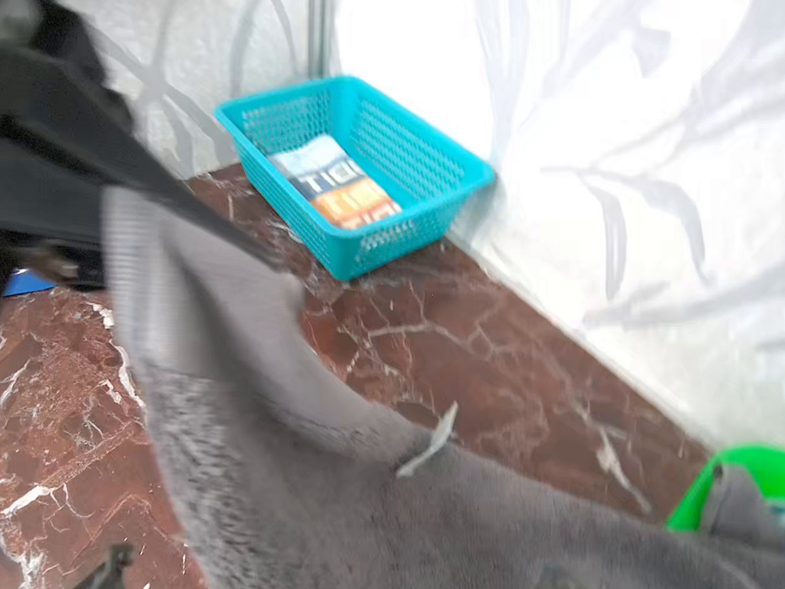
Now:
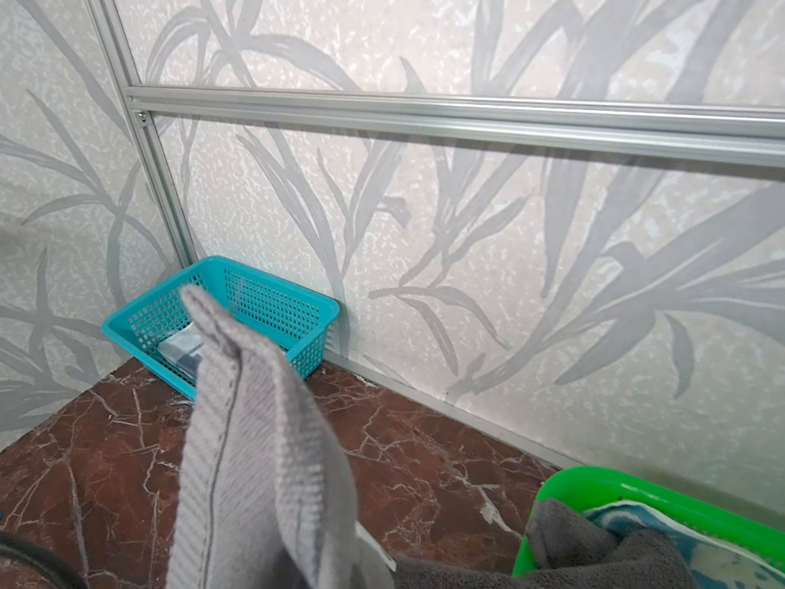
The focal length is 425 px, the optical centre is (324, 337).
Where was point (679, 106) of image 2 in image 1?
out of view
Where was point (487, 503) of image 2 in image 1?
[606, 449]
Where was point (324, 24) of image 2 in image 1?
out of view
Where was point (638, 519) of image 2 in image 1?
out of view
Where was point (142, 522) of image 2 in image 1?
hidden
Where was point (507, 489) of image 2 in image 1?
[634, 443]
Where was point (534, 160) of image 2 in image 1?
out of view
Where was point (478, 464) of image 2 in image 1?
[605, 405]
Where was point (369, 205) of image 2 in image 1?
[607, 34]
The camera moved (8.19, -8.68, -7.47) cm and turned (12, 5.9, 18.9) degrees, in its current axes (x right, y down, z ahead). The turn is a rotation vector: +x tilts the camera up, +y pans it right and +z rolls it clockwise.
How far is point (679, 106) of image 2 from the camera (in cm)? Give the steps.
Same point in image 1: out of view, so can't triangulate
Estimated depth ~ 31.8 cm
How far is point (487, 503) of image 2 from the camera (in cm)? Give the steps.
Same point in image 1: (606, 449)
Lens distortion: small, but non-square pixels can throw off triangulation
Estimated depth ~ 52.3 cm
